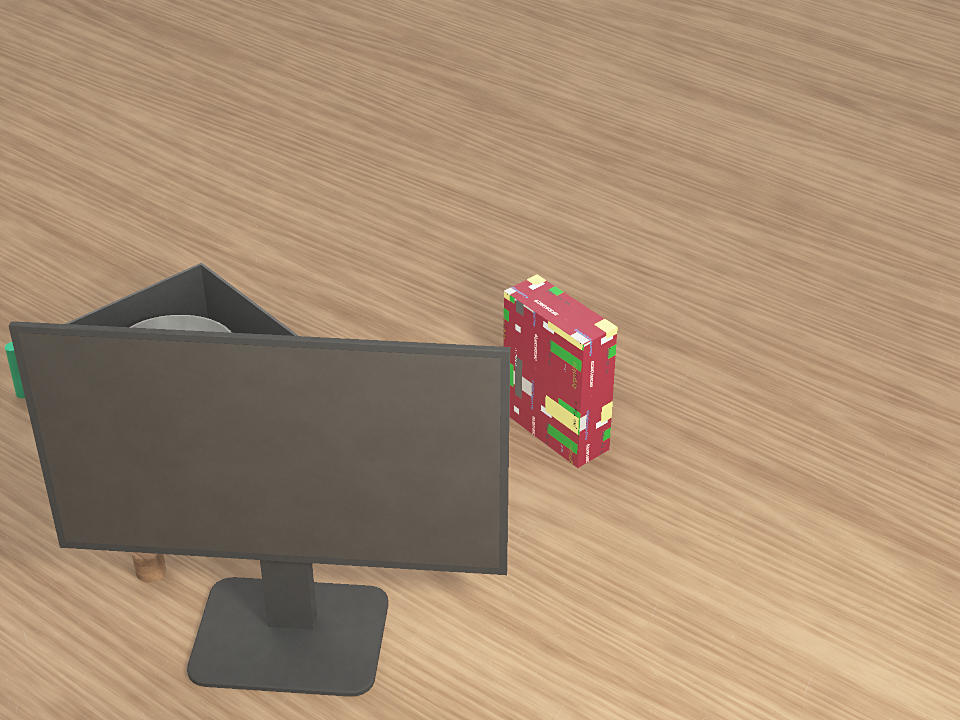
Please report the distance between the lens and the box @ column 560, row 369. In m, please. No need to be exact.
2.0 m
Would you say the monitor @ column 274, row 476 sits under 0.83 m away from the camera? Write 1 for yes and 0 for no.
0
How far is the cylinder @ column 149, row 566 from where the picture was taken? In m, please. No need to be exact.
1.9 m
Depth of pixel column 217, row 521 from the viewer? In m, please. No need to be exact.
1.8 m
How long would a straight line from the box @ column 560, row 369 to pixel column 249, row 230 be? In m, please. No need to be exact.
0.7 m
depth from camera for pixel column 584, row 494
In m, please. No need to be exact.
2.1 m
